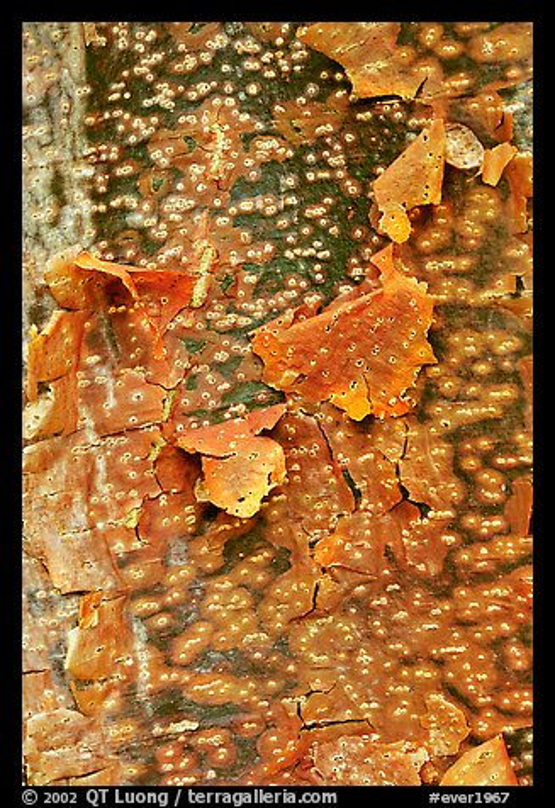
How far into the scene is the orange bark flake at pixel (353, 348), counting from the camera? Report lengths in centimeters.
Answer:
~55.6 cm
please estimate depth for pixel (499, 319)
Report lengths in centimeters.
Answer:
~55.7 cm
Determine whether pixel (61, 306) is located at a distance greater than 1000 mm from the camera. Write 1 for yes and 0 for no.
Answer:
0
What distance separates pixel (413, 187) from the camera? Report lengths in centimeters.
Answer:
~55.1 cm
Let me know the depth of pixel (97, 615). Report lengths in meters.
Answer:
~0.567 m
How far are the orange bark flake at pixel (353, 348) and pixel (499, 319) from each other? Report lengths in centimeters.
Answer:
~5.5 cm
